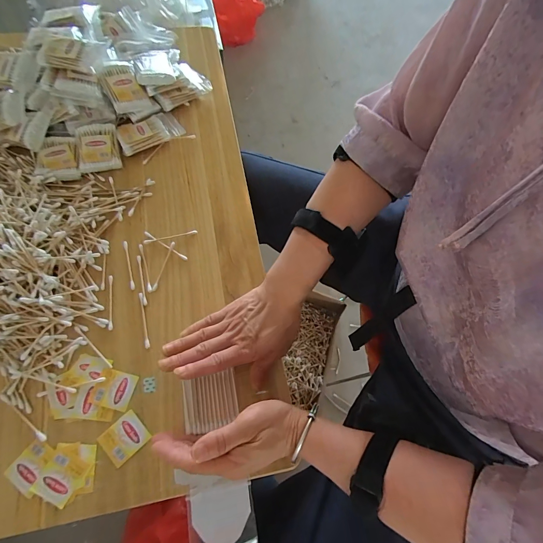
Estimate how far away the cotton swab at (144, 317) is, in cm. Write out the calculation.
Edges: (141, 292), (147, 349)
True span ~ 7.2 cm
Apparent span = sqrt((147 - 141)**2 + (349 - 292)**2) = 57 px
Focal length ~ 320 px
Distance from the camera = focal length * true span / apparent span = 320 * 7.2 / 57 = 40.4 cm
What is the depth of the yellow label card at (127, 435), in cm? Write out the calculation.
Edges: (106, 454), (142, 422)
True span ~ 5.3 cm
Apparent span = sqrt((142 - 106)**2 + (454 - 422)**2) = 48 px
Distance from the camera = focal length * true span / apparent span = 320 * 5.3 / 48 = 35.3 cm
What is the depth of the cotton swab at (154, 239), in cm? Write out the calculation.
Edges: (144, 235), (197, 233)
True span ~ 7.6 cm
Apparent span = sqrt((197 - 144)**2 + (235 - 233)**2) = 53 px
Distance from the camera = focal length * true span / apparent span = 320 * 7.6 / 53 = 45.9 cm
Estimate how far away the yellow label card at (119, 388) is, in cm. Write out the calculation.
Edges: (121, 371), (110, 409)
True span ~ 4.7 cm
Apparent span = sqrt((121 - 110)**2 + (409 - 371)**2) = 40 px
Distance from the camera = focal length * true span / apparent span = 320 * 4.7 / 40 = 37.6 cm
